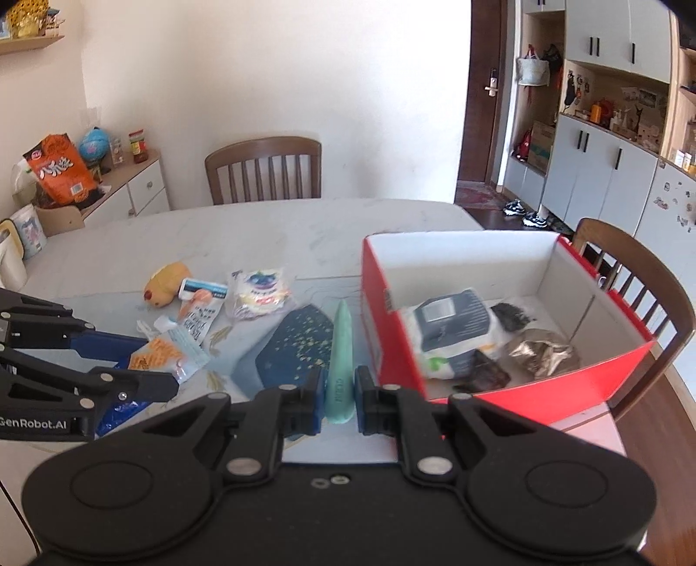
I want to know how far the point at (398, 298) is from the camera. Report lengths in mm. I'd say 402mm.
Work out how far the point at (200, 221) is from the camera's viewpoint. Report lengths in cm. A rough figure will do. Depth: 63cm.
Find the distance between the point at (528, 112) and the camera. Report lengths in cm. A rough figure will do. 223cm.
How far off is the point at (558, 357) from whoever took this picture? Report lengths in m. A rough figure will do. 0.29m, roughly.
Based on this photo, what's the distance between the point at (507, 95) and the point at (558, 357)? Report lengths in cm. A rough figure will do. Close to 303cm.
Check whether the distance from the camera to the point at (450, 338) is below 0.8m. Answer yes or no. Yes.
